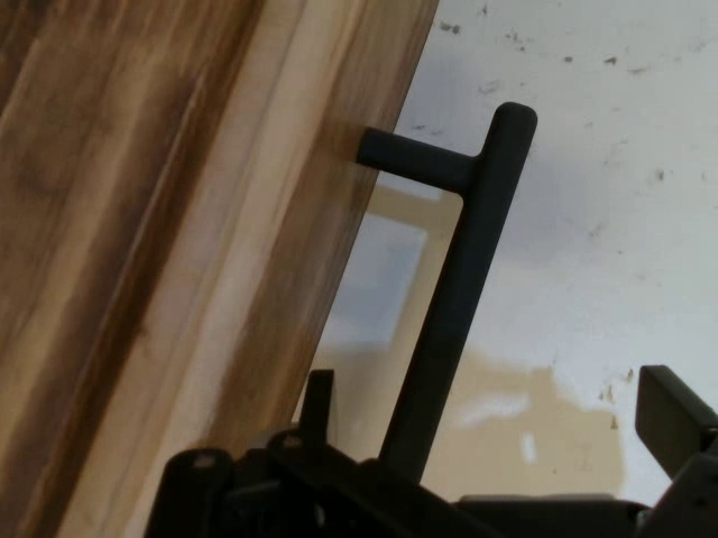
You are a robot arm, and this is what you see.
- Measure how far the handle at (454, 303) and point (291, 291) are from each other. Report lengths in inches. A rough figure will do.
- around 2 inches
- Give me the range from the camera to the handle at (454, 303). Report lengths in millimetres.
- around 220 millimetres
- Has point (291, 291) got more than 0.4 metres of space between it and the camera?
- no
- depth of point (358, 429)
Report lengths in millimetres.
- around 290 millimetres
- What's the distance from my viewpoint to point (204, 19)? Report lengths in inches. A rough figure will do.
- around 7 inches
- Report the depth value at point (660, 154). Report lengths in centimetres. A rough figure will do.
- around 29 centimetres
